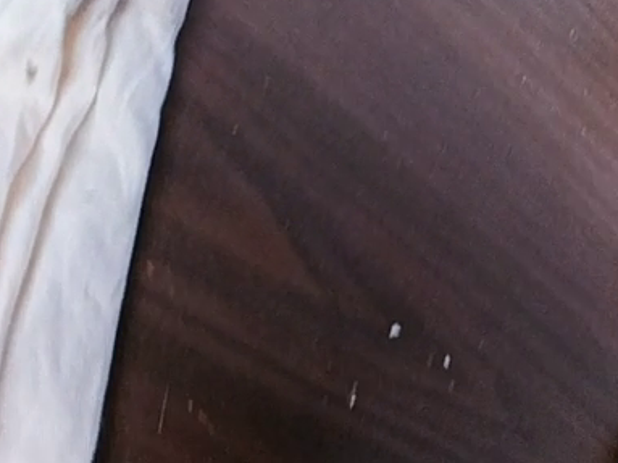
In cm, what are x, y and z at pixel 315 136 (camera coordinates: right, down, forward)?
(0.2, -3.1, 17.5)

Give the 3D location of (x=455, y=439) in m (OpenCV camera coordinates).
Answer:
(0.048, 0.070, 0.168)

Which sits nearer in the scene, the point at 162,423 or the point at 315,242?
the point at 162,423

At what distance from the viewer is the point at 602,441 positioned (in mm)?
186

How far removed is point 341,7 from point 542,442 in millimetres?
177

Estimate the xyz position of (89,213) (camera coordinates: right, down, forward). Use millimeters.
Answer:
(-58, -5, 136)

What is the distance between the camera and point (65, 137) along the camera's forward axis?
0.133m

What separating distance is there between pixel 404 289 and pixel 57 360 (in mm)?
107

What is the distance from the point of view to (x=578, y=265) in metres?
0.198

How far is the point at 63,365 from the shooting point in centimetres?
12.8

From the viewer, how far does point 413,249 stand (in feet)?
0.583

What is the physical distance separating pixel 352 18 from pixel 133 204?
0.104 metres

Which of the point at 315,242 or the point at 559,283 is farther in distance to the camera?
the point at 559,283

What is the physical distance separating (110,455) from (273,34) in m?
0.142

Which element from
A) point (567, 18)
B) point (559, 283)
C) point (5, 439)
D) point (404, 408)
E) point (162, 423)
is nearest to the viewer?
point (5, 439)

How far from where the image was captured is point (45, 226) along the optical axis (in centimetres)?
12.9

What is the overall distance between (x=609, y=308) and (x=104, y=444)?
7.55 inches

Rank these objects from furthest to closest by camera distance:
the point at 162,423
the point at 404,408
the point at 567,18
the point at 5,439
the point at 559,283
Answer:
1. the point at 567,18
2. the point at 559,283
3. the point at 404,408
4. the point at 162,423
5. the point at 5,439

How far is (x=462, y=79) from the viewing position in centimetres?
19.8

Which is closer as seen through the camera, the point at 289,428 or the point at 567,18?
the point at 289,428

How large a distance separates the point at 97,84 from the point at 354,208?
0.286ft

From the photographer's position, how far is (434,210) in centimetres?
18.3

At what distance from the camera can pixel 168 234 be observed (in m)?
0.156
